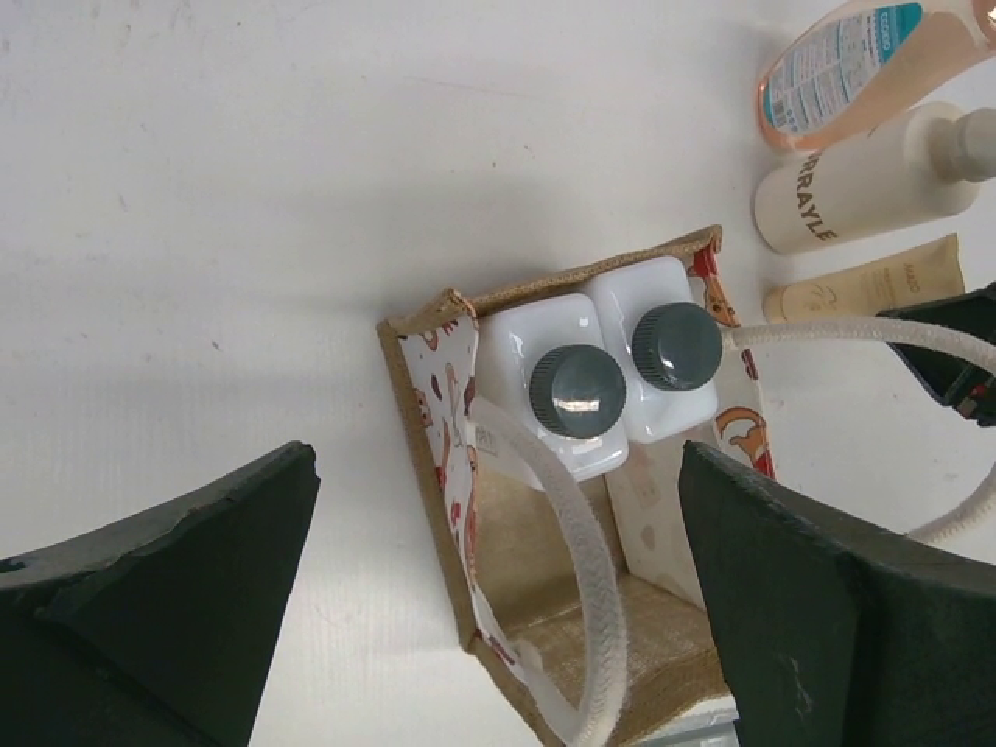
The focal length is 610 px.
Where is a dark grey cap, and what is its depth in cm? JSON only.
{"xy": [576, 382], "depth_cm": 22.4}
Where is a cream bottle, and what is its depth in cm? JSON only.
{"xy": [911, 171], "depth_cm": 35.3}
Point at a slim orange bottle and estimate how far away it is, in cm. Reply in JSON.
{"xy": [873, 58], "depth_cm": 38.0}
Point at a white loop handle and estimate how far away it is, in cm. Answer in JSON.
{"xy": [585, 724], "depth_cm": 16.0}
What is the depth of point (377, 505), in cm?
37.8
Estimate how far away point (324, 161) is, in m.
0.367
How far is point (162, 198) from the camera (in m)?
0.339
